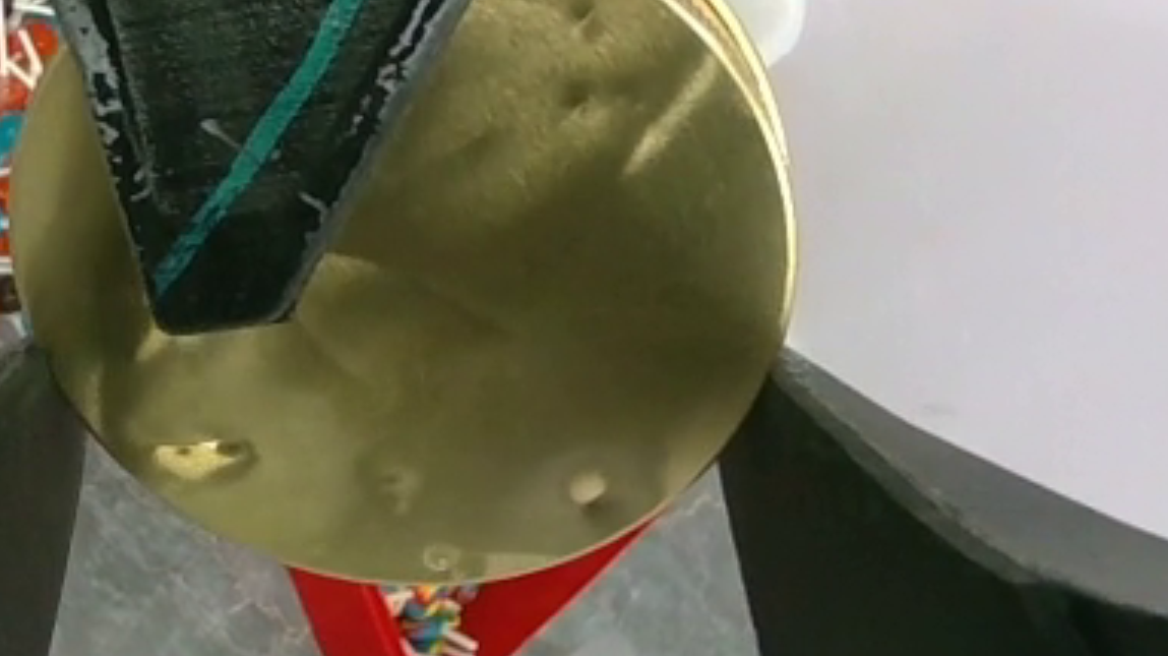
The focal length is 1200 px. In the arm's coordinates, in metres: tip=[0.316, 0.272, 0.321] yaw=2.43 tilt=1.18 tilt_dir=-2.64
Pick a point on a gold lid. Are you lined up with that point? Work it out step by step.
Gold lid: at (535, 331)
Going straight down, the gripper lands at: (403, 346)
Offset right in the picture ≈ -0.007 m (as if seen from straight overhead; perspective puts the point's pixel right of the landing spot)
Offset up in the picture ≈ 0.001 m
Picture right, in the arm's axes = (cos(yaw), sin(yaw)) = (cos(2.43), sin(2.43)) = (-0.757, 0.653)
Picture up, in the arm's axes = (-sin(yaw), cos(yaw)) = (-0.653, -0.757)
Move = offset right × picture right + offset up × picture up = -0.007 × (-0.757, 0.653) + 0.001 × (-0.653, -0.757) = (0.005, -0.005) m
Goal = tip + move = (0.316, 0.272) + (0.005, -0.005) = (0.321, 0.267) m
Length of the move = √(0.005² + (-0.005)²) = 0.007 m
Lined up (within 0.02 m)? 0.007 < 0.02, so yes
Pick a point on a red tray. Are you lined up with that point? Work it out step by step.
Red tray: at (358, 642)
Going straight down, the gripper lands at: (403, 346)
Offset right in the picture ≈ 0.206 m (as if seen from straight overhead; perspective puts the point's pixel left of the landing spot)
Offset up in the picture ≈ -0.101 m
Picture right, in the arm's axes = (cos(yaw), sin(yaw)) = (cos(2.43), sin(2.43)) = (-0.757, 0.653)
Picture up, in the arm's axes = (-sin(yaw), cos(yaw)) = (-0.653, -0.757)
Move = offset right × picture right + offset up × picture up = 0.206 × (-0.757, 0.653) + (-0.101) × (-0.653, -0.757) = (-0.090, 0.211) m
Goal = tip + move = (0.316, 0.272) + (-0.090, 0.211) = (0.226, 0.483) m
Length of the move = √((-0.090)² + 0.211²) = 0.229 m
Lined up (within 0.02 m)? 0.229 ≥ 0.02, so no
